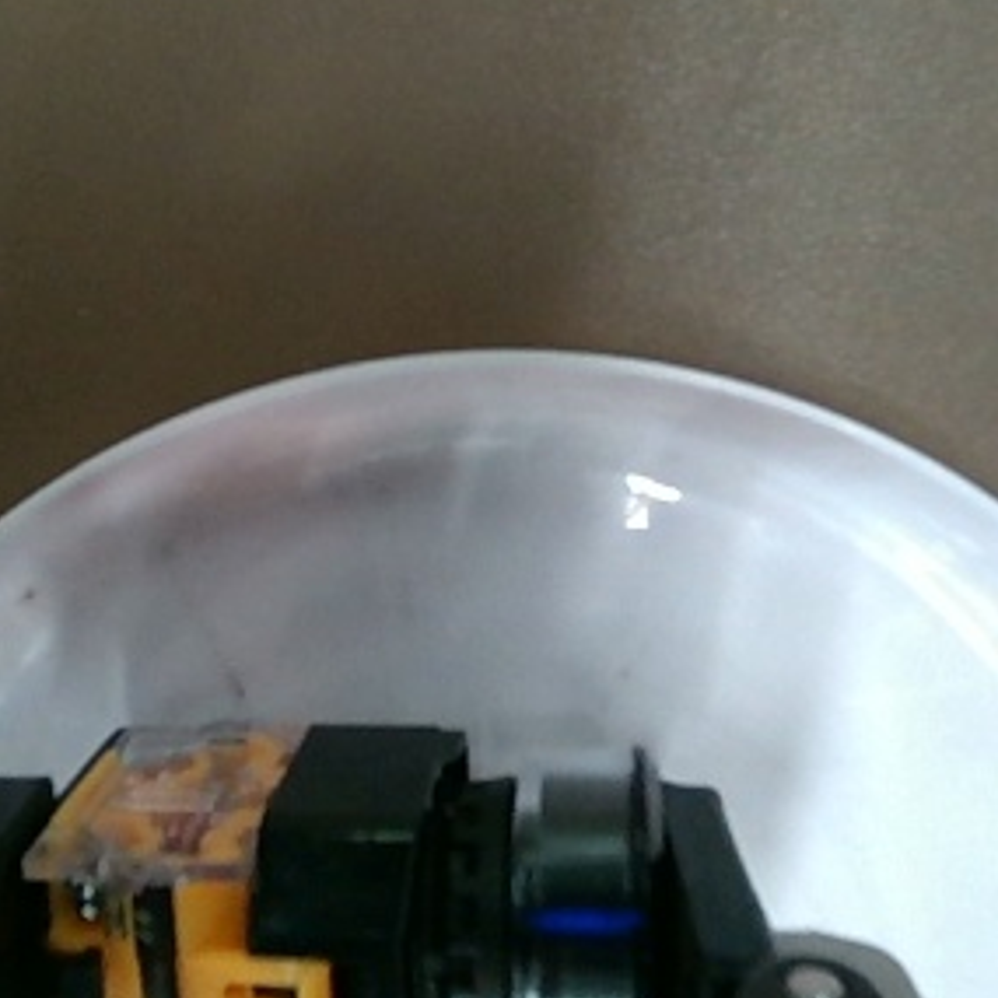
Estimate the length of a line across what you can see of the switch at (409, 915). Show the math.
Real size ≈ 6.9 cm
Edge pixels: (45, 927), (759, 904)
Size in the image = sqrt((759 - 45)^2 + (927 - 904)^2) = 714 px
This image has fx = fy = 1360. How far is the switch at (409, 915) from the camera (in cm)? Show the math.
Depth = focal length * real size / size in the image = 1360 * 6.9 / 714 = 13.1 cm
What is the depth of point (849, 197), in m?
0.16
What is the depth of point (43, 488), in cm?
15.0
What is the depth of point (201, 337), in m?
0.16
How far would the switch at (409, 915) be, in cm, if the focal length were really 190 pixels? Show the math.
Depth = focal length * real size / size in the image = 190 * 6.9 / 714 = 1.8 cm
